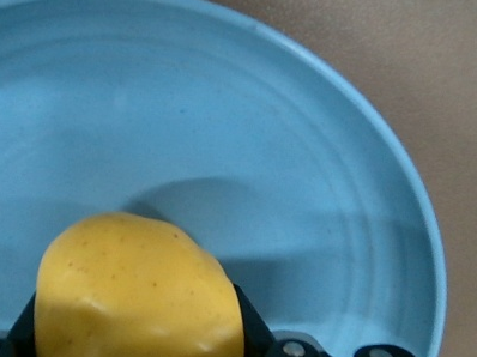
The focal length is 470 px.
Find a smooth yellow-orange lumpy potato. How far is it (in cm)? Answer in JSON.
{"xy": [139, 340], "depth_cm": 11.0}
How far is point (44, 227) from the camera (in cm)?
15.5
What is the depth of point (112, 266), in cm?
12.0
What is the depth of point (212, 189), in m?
0.149
